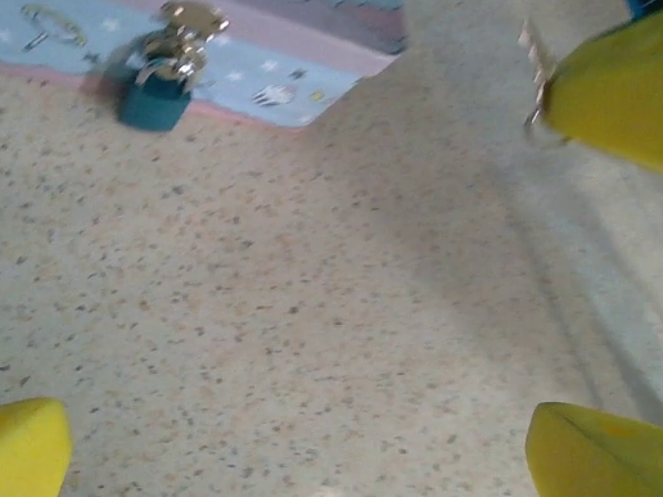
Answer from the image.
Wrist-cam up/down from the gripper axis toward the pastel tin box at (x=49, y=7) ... up
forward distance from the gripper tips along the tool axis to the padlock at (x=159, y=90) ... 5 inches
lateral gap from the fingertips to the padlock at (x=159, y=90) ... 2 inches left
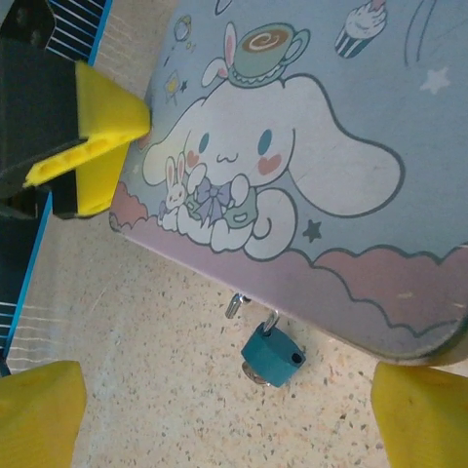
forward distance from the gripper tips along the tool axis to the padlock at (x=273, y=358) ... 2 inches
